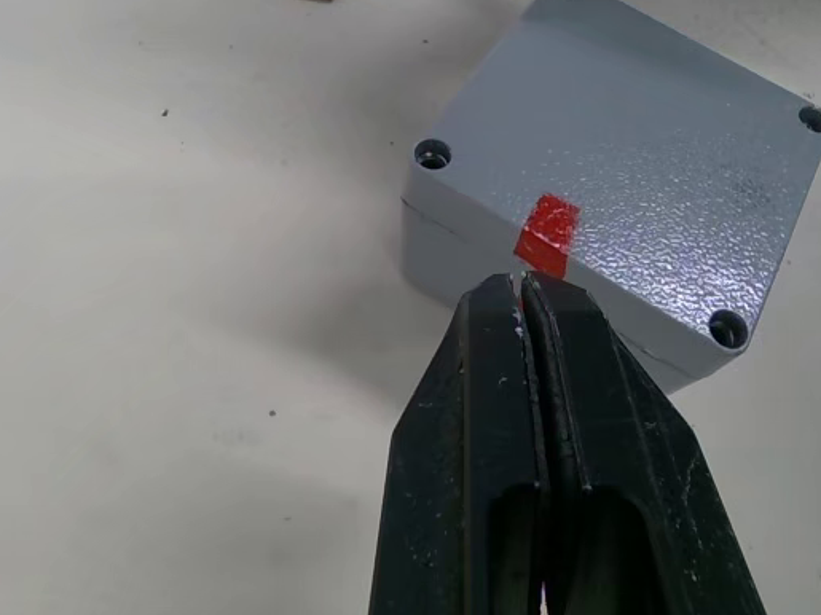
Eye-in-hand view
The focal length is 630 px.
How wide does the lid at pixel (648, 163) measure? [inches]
About 3in.
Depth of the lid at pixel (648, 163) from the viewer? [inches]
About 5in.
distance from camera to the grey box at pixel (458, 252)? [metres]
About 0.14m.
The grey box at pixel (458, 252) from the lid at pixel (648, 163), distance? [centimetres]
About 5cm.
